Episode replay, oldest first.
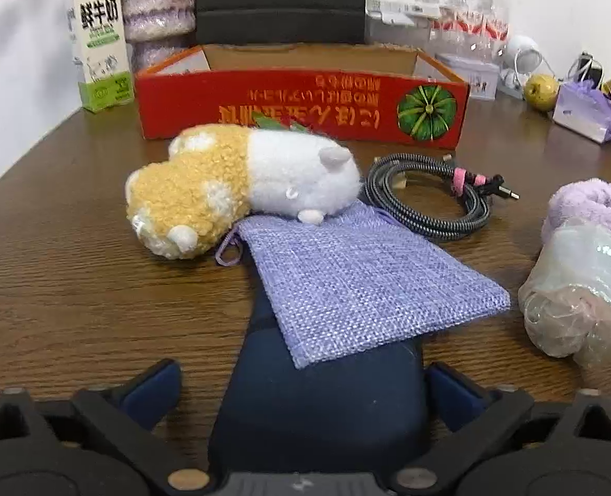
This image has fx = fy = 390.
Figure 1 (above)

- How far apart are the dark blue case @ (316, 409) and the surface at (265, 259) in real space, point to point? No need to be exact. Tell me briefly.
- Estimated: 8 centimetres.
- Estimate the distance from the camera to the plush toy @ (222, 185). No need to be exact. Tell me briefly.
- Estimated at 21 centimetres.
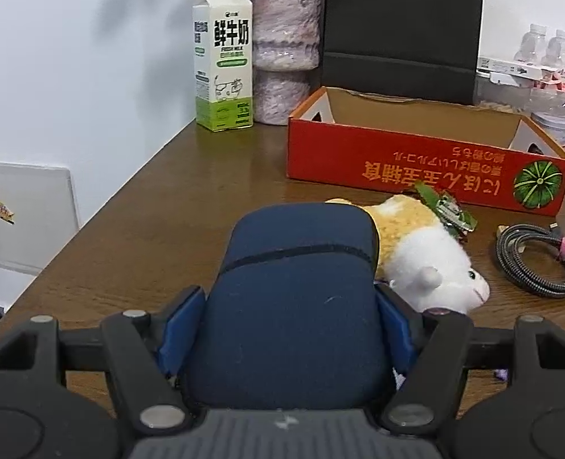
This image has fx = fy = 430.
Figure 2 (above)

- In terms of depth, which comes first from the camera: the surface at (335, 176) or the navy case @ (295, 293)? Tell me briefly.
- the navy case @ (295, 293)
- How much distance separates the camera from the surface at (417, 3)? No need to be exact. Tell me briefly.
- Depth: 57 centimetres.
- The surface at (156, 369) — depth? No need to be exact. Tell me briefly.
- 8 centimetres, roughly.
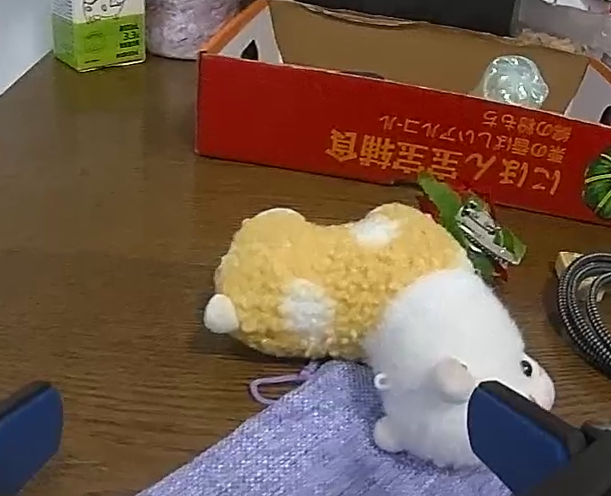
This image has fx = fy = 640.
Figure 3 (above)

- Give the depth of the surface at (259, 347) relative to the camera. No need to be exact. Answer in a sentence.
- It's 25 centimetres away.
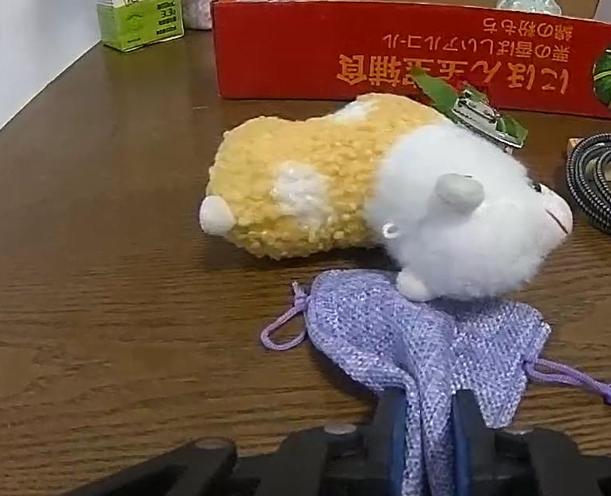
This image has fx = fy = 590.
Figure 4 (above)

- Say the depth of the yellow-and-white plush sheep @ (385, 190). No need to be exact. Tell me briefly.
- Roughly 21 centimetres.
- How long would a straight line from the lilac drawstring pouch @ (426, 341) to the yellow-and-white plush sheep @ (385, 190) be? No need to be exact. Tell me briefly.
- Somewhere around 6 centimetres.
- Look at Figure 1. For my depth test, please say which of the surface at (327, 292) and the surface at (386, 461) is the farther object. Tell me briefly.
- Looks like the surface at (327, 292).
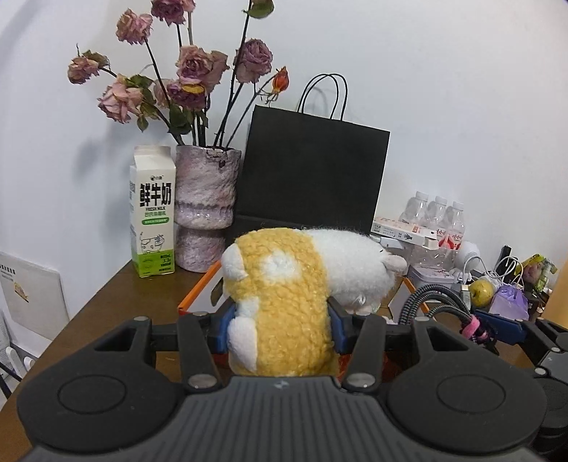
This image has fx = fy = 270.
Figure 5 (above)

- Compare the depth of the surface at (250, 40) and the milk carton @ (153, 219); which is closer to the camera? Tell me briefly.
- The surface at (250, 40), it seems.
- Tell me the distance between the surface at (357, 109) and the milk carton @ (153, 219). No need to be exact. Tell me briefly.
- Around 48 centimetres, point to point.
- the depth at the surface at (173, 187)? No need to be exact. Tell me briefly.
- 44 centimetres or so.
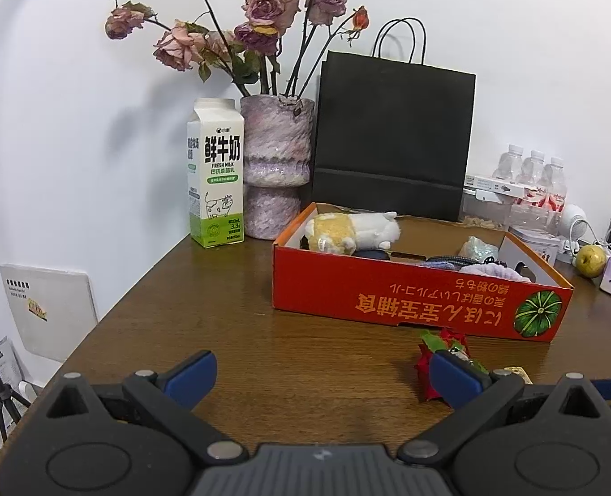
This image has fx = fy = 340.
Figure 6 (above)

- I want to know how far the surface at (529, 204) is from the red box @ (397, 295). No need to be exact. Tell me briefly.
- Somewhere around 49 centimetres.
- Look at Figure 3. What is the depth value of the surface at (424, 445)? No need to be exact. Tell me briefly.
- 20 centimetres.
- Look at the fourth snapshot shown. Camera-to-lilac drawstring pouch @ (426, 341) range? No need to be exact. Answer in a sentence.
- It's 17 centimetres away.
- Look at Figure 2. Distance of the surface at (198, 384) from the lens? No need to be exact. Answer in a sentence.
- That's 11 centimetres.
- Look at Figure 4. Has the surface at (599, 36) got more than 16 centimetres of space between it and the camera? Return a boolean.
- True
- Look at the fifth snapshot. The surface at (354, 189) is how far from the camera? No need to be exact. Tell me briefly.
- 48 centimetres, roughly.
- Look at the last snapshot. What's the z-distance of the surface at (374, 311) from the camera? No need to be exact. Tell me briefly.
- 33 centimetres or so.
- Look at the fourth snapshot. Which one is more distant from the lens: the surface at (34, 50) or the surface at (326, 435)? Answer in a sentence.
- The surface at (34, 50) is more distant.
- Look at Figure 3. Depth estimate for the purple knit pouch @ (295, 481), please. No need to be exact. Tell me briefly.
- 21 centimetres from the camera.
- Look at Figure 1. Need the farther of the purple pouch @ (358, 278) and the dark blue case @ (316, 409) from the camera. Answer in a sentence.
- I think the purple pouch.
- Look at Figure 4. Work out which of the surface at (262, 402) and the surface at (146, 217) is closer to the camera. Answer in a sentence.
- I'd say the surface at (262, 402).
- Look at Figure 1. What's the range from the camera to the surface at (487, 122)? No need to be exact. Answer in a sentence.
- I'd estimate 47 centimetres.
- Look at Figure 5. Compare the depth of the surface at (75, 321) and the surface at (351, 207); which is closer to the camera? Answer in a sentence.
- The surface at (75, 321) is nearer the lens.
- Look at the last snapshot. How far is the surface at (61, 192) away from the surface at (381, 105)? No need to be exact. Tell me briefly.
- Estimated: 76 centimetres.
